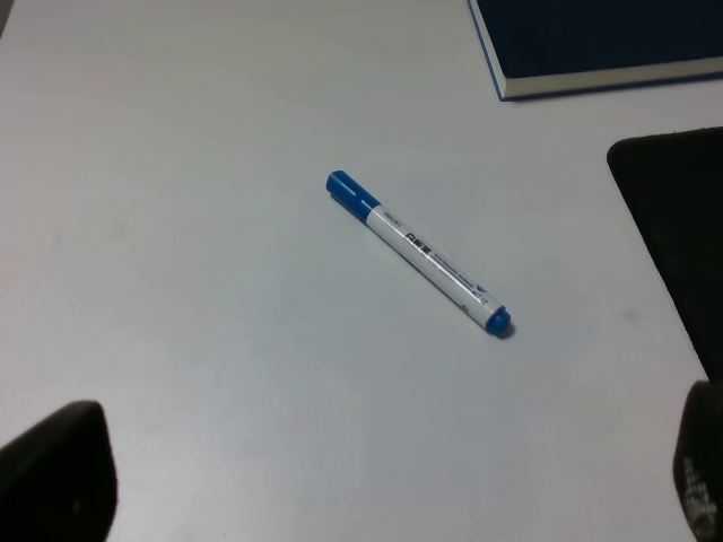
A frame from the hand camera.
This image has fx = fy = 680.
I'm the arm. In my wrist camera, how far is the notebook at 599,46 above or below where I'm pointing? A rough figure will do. up by 3 cm
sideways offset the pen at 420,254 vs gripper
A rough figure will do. right by 3 cm
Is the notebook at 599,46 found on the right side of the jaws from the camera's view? yep
